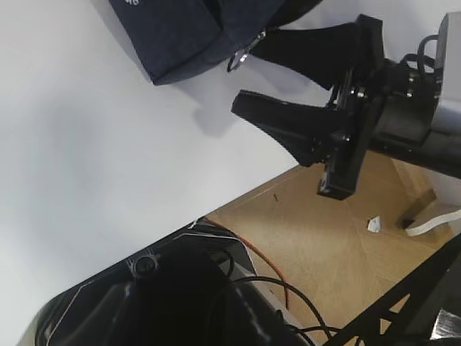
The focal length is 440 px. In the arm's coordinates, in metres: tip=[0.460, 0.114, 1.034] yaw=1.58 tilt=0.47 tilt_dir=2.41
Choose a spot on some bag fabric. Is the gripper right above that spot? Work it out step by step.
Bag fabric: at (181, 37)
Where the gripper would land: (76, 229)
Offset right in the image: about 0.063 m
Offset up in the image: about 0.141 m
Image right, in the arm's axes = (cos(yaw), sin(yaw)) = (cos(1.58), sin(1.58)) = (-0.009, 1.000)
Image up, in the arm's axes = (-sin(yaw), cos(yaw)) = (-1.000, -0.009)
Move = offset right * image right + offset up * image up = 0.063 * (-0.009, 1.000) + 0.141 * (-1.000, -0.009) = (-0.142, 0.062) m
New position = tip + move = (0.460, 0.114) + (-0.142, 0.062) = (0.318, 0.176) m
Length of the move = sqrt((-0.142)^2 + 0.062^2) = 0.155 m
Lined up (within 0.02 m)? 0.155 >= 0.02, so no
